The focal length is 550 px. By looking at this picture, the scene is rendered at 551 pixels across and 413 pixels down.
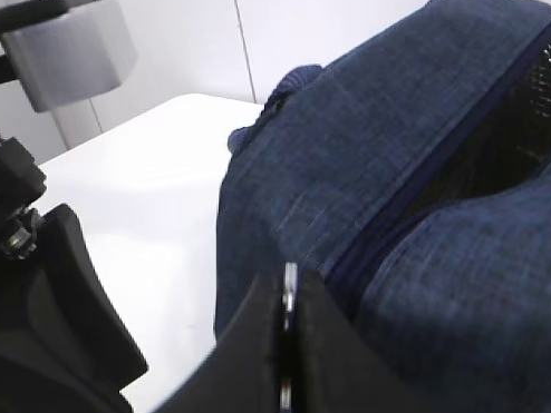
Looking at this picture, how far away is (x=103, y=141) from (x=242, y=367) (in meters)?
0.669

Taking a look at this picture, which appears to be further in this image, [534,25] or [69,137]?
[69,137]

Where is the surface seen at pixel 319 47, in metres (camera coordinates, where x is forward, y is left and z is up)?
(0.612, -0.050, 0.180)

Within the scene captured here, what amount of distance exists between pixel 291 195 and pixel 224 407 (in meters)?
0.090

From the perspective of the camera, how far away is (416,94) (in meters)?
0.178

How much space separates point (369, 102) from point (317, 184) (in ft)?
0.123

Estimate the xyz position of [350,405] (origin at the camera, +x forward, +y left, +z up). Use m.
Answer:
(0.072, -0.010, -0.026)

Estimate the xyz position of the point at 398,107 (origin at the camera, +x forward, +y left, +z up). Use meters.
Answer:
(0.175, -0.040, 0.032)

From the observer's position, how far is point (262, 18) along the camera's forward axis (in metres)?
0.643

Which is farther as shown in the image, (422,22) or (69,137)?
(69,137)

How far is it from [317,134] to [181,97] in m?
0.652

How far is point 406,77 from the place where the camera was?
18.2cm

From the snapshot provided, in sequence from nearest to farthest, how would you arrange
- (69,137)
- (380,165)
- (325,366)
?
(325,366), (380,165), (69,137)

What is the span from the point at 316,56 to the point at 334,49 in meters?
0.028

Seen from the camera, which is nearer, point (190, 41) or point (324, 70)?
point (324, 70)

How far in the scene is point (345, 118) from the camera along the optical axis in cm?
17.1

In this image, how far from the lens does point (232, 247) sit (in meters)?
0.171

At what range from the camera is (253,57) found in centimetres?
68.8

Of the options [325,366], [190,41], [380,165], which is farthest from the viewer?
[190,41]

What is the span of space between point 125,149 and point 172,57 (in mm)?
194

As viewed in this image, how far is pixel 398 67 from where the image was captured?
184 mm

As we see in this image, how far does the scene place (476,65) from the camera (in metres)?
0.187

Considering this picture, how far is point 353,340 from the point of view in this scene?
3.56 inches
